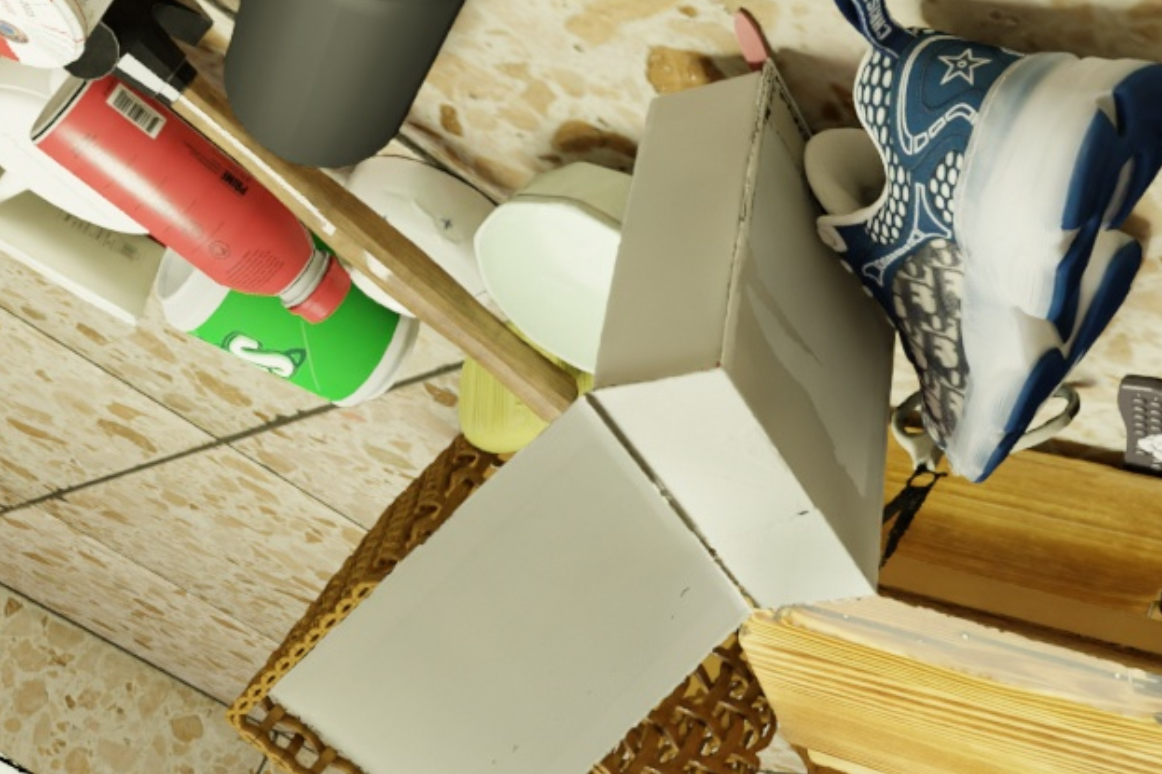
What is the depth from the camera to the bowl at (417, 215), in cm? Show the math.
Edge pixels: (406, 155), (406, 314)
Real size parallel to the image plane: about 8.8 cm
Size in the image = 314 - 155 = 159 px
Focal length: about 1710 px
Distance = focal length * real size / size in the image = 1710 * 8.8 / 159 = 94.6 cm
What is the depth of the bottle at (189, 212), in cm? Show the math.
Edge pixels: (55, 94), (337, 309)
Real size parallel to the image plane: about 18.5 cm
Size in the image = sqrt((337 - 55)^2 + (309 - 94)^2) = 355 px
Distance = focal length * real size / size in the image = 1710 * 18.5 / 355 = 89.1 cm
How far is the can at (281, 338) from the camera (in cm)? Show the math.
Edge pixels: (162, 259), (399, 372)
Real size parallel to the image plane: about 15.4 cm
Size in the image = sqrt((399 - 162)^2 + (372 - 259)^2) = 263 px
Distance = focal length * real size / size in the image = 1710 * 15.4 / 263 = 100.1 cm
